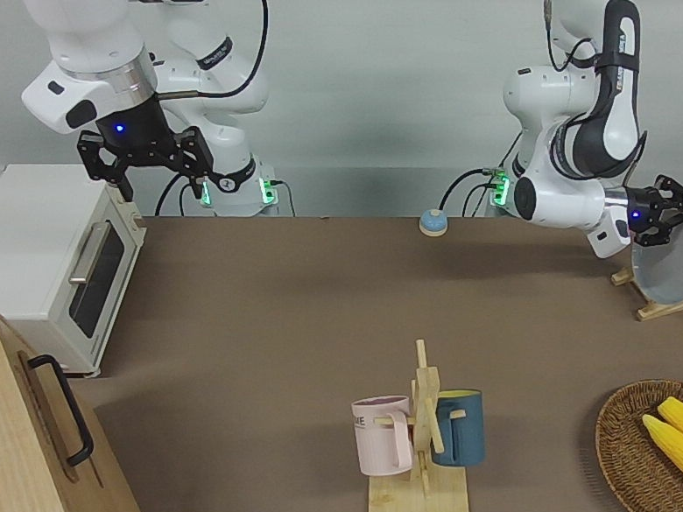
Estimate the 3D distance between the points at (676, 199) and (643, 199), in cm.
9.2
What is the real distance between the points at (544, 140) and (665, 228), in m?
0.305
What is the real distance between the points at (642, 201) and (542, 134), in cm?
21.1
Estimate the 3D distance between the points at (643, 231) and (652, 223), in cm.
2.1
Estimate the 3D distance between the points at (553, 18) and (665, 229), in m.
0.482
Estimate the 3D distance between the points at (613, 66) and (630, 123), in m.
0.087
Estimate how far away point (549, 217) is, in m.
0.883
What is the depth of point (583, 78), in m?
1.137
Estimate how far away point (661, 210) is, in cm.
97.2
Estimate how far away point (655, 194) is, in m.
0.953
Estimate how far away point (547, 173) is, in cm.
88.0
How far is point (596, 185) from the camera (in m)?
0.901
